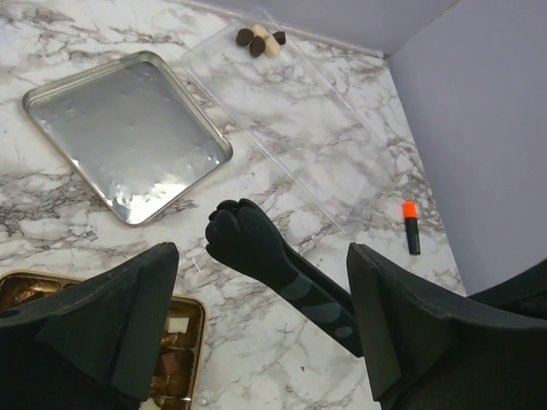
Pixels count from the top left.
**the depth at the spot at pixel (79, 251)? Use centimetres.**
about 34.6 centimetres

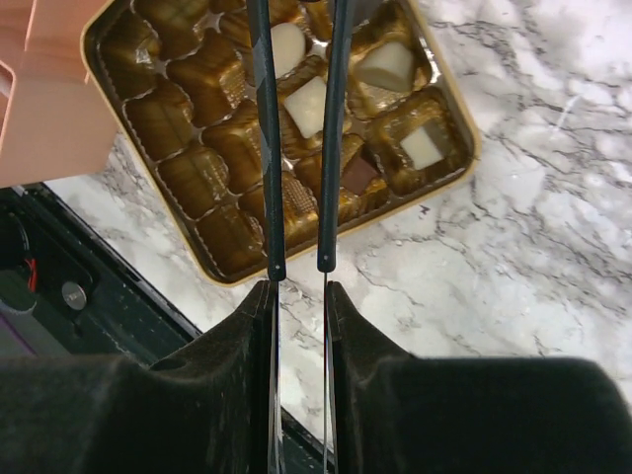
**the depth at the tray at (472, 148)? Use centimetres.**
about 18.2 centimetres

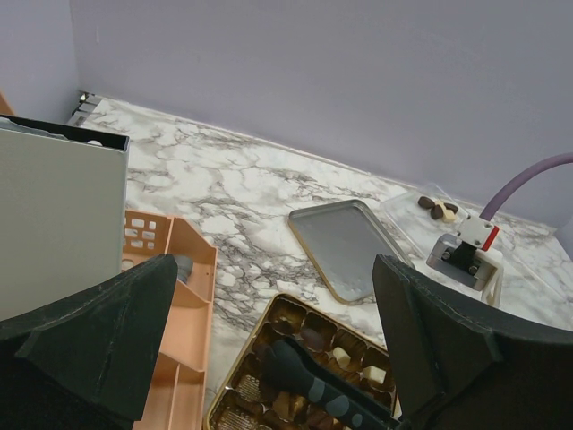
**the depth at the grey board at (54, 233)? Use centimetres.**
about 18.1 centimetres

